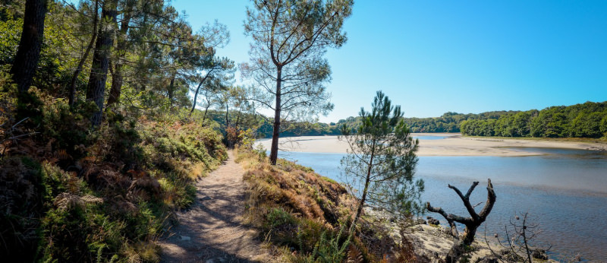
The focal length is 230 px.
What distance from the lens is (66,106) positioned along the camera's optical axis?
5062mm

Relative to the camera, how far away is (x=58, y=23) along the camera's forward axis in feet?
20.9

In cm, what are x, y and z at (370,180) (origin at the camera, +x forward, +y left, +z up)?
(862, -250, -182)

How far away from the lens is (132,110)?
825 cm

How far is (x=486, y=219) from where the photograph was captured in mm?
13195

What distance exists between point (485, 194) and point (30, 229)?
22886mm

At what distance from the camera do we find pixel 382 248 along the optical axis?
8.06 meters

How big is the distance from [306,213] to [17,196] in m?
6.19

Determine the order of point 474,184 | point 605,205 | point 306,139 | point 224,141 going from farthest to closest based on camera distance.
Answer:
point 306,139 > point 224,141 > point 605,205 > point 474,184

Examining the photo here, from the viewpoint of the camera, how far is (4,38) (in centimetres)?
690

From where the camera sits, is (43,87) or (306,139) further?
(306,139)

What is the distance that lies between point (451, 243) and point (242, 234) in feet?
35.8

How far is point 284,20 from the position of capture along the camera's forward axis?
12.1 metres

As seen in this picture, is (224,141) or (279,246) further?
(224,141)

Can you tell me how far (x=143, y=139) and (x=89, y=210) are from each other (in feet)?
21.2

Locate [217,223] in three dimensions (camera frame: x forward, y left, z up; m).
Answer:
(5.84, 2.17, -2.31)

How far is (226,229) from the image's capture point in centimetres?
547

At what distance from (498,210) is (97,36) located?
21.3 m

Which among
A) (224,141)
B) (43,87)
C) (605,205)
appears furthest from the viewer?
(224,141)

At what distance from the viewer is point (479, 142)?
66.7 meters

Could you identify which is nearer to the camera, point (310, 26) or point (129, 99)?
point (129, 99)

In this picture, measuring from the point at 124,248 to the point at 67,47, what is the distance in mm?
6804

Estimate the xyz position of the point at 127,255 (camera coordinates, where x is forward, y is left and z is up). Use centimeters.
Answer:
(344, 262, -183)
